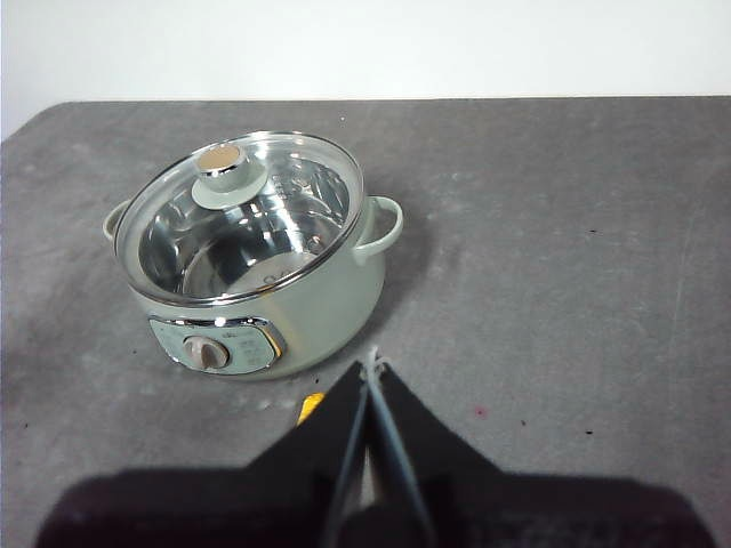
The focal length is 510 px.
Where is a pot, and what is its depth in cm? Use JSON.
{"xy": [257, 257], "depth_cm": 59.8}
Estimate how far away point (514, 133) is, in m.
0.717
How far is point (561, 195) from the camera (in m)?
0.620
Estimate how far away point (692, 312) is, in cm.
48.7
